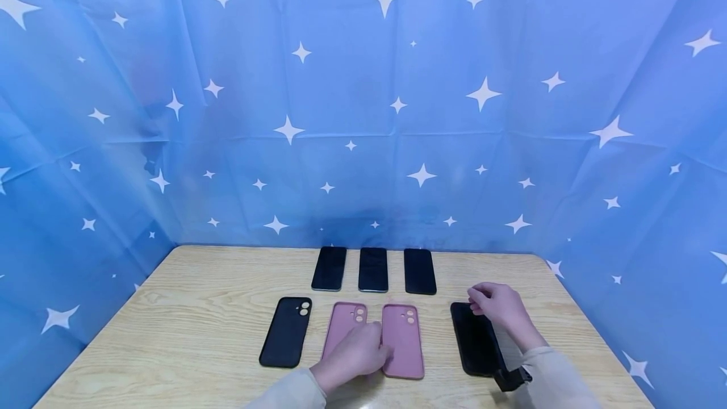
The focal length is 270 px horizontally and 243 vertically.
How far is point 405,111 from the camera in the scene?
52.2 cm

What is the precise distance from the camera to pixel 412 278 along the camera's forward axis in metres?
0.637

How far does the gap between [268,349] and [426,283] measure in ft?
1.186

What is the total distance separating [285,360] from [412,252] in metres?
0.400

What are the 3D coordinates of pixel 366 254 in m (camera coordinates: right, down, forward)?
(0.028, 0.147, 0.707)

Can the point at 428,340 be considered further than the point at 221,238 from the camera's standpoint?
No

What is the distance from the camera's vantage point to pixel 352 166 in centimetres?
58.9

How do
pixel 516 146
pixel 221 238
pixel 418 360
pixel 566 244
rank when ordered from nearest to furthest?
pixel 418 360 < pixel 516 146 < pixel 566 244 < pixel 221 238

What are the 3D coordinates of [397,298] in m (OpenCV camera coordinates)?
(0.092, 0.231, 0.590)

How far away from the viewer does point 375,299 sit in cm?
58.7

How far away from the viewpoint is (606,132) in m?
0.479

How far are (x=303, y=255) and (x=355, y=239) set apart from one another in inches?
5.69

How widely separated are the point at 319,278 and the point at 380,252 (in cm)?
17.7

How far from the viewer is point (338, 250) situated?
2.355 ft

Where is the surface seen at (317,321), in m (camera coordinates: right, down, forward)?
(-0.078, 0.267, 0.553)

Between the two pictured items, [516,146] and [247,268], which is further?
[247,268]

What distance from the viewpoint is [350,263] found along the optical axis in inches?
26.81

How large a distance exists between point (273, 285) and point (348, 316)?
0.632 ft

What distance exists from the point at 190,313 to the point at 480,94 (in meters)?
0.754

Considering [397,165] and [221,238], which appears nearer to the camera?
[397,165]

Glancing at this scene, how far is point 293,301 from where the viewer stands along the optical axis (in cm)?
58.7

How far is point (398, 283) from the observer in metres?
0.632

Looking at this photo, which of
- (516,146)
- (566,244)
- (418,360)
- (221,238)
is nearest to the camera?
(418,360)
